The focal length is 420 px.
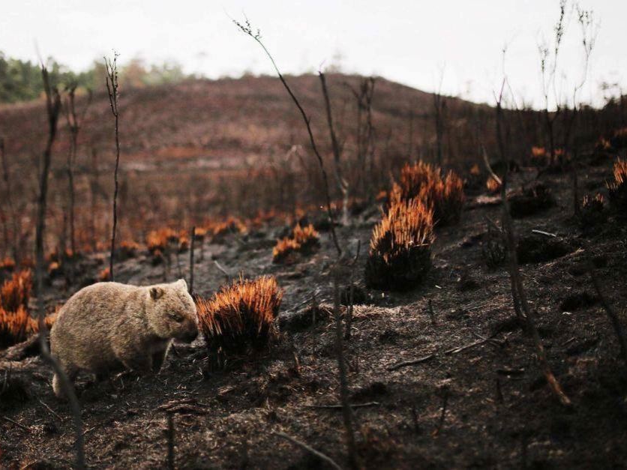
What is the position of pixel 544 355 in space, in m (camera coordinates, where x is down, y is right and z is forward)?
(0.62, 1.19, 2.14)

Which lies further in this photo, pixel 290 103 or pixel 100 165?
pixel 290 103

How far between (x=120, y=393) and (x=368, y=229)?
14.5 feet

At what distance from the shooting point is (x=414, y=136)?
102 feet

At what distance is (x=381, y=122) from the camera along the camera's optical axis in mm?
37116

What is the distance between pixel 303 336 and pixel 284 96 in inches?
1733

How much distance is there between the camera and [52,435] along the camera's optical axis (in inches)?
114

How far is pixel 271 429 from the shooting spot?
235 cm

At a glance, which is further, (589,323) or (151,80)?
(151,80)

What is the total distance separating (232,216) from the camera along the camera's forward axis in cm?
1587

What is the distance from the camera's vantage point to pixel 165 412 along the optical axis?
9.16 feet

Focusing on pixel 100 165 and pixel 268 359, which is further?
pixel 100 165

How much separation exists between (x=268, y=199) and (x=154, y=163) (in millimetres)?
19151

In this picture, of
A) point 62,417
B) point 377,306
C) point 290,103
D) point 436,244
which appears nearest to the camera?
point 62,417

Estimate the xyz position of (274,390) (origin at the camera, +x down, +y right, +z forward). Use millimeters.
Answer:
(1018, -256, 2745)

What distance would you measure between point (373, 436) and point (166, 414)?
1443mm

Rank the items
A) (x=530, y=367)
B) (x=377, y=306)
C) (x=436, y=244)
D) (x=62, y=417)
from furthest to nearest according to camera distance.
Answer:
(x=436, y=244)
(x=377, y=306)
(x=62, y=417)
(x=530, y=367)

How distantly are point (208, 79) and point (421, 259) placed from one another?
50.7 metres

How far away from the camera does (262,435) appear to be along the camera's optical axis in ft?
7.69

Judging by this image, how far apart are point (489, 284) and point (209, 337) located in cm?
242

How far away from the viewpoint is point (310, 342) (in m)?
3.37

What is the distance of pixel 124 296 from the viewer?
3477 mm

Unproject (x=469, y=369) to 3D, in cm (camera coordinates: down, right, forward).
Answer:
(81, 94, 251)
